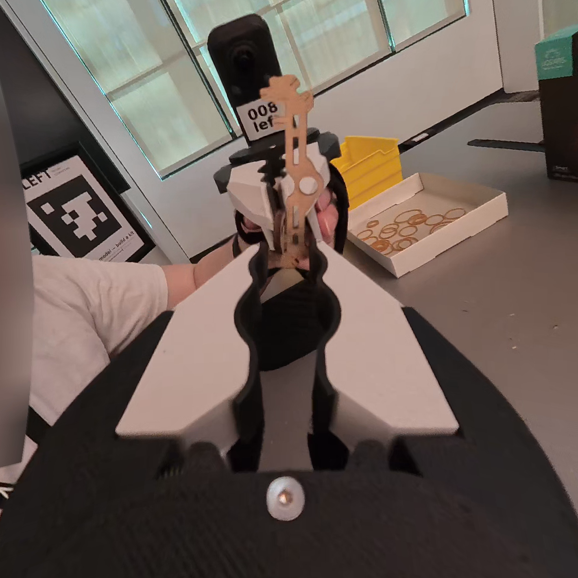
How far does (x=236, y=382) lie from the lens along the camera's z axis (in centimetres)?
7.4

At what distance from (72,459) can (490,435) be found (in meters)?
0.078

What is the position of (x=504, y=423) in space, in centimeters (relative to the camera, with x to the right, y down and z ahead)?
(4.2, 2.6, 6.6)

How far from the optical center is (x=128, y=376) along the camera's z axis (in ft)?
0.251

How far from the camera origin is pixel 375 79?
2644mm

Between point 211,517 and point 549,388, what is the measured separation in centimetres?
28.5

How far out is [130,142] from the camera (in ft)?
8.030

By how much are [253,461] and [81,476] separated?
0.276 m

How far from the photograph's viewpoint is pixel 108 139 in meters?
2.400

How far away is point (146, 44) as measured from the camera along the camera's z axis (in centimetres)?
224.9

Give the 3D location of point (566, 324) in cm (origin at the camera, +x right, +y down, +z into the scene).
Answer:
(23.3, 2.8, 27.6)

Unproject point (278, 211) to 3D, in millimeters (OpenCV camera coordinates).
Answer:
(-5, -36, 149)

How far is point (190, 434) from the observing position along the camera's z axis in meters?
0.066

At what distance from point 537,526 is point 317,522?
0.113 ft

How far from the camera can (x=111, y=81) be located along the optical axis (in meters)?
2.299

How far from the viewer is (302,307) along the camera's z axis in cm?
42.6

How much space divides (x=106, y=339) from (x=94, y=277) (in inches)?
3.14

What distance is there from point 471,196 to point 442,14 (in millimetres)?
3227
